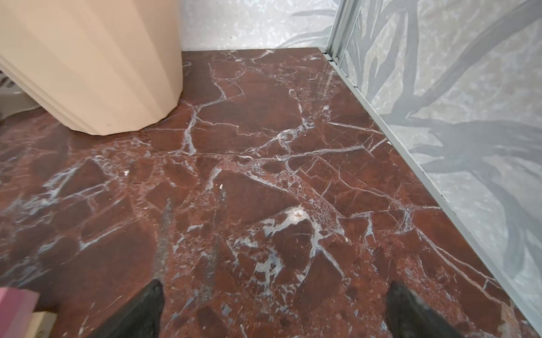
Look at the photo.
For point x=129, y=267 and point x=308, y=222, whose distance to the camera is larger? Point x=308, y=222.
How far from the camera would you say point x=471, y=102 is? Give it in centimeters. 28.5 centimetres.
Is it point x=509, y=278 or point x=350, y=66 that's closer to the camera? Point x=509, y=278.
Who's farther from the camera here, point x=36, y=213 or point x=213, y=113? Point x=213, y=113.
